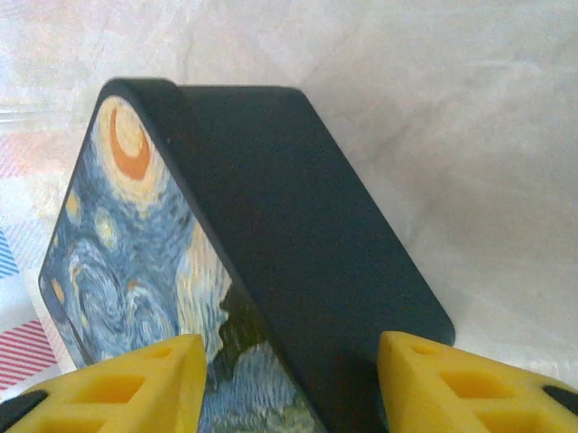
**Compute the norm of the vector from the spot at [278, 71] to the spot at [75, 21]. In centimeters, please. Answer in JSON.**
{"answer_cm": 18.8}

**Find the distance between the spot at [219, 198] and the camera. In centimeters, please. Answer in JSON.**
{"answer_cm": 9.0}

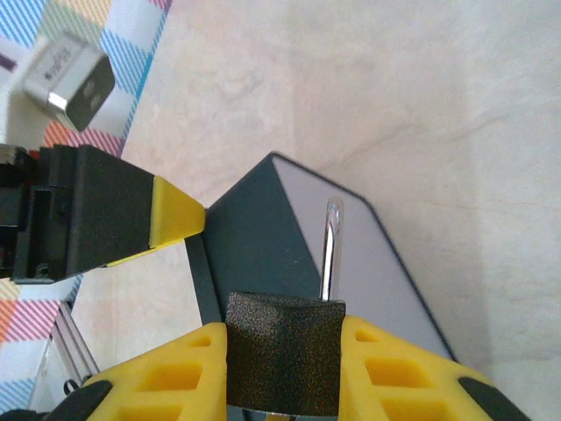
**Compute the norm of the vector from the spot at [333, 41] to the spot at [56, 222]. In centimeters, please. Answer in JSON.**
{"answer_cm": 29.1}

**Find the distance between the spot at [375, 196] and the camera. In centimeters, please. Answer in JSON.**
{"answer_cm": 27.2}

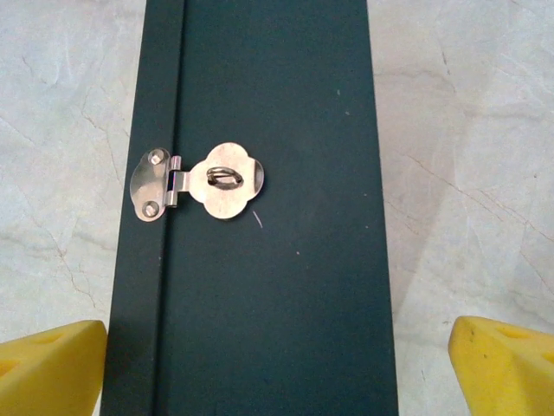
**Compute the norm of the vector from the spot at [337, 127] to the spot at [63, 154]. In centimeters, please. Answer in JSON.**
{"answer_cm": 26.6}

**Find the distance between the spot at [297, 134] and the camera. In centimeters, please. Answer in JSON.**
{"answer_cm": 10.2}

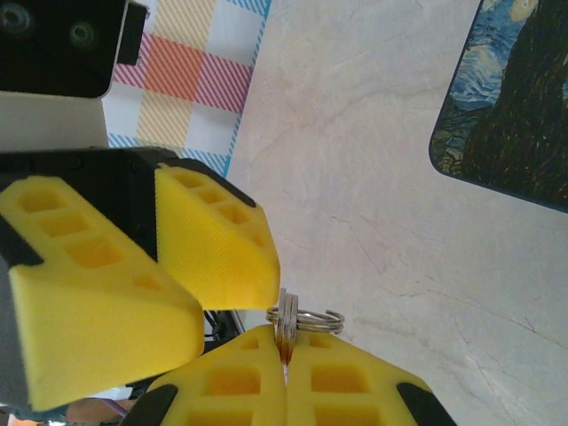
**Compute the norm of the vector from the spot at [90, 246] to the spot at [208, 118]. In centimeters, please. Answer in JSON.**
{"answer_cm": 60.5}

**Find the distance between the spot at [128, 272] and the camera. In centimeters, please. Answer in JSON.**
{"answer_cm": 7.8}

